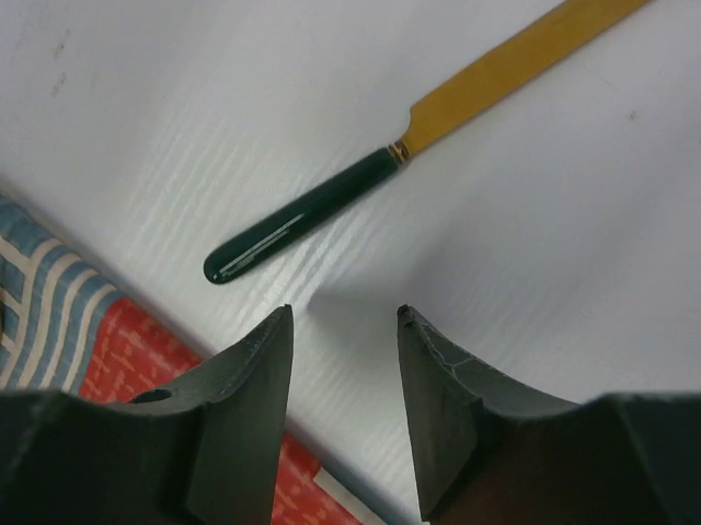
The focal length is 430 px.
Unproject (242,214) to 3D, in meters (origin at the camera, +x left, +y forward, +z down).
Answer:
(0.041, 0.163, -0.019)

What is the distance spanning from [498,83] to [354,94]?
0.047 metres

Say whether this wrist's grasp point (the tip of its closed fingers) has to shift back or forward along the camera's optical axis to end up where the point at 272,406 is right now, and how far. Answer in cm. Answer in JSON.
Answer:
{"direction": "back", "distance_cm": 4.9}

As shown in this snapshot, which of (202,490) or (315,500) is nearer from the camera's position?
(202,490)

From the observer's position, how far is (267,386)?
0.318 ft

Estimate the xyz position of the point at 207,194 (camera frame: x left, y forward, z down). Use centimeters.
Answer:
(5.5, 16.5, -2.7)

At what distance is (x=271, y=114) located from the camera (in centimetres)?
15.4

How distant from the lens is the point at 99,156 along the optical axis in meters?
0.175

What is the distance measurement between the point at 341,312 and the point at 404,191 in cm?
4.9

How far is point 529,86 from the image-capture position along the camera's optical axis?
132mm

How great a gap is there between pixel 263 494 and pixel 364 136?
0.112m

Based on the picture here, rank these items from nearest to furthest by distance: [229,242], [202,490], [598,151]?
[202,490], [598,151], [229,242]

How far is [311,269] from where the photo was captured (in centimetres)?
15.9

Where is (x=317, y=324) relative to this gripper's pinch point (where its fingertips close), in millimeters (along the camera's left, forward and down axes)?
(11, 12, 6)

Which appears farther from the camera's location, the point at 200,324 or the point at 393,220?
the point at 200,324

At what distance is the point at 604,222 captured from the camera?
0.132 metres

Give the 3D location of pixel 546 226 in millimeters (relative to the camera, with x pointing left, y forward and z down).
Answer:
(-63, 136, -12)

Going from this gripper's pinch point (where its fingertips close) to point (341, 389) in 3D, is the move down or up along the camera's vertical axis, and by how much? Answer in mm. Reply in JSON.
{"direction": "down", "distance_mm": 31}

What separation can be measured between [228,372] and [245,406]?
0.039 feet

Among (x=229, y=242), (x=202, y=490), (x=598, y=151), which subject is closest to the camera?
(x=202, y=490)

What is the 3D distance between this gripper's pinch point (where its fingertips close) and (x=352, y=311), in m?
0.008

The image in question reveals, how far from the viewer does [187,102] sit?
0.162m

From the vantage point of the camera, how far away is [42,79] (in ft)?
0.581

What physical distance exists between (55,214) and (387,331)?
15.2 centimetres

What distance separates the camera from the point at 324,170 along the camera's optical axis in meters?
0.152

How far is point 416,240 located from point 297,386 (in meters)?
0.074

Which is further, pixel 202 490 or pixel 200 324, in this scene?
pixel 200 324
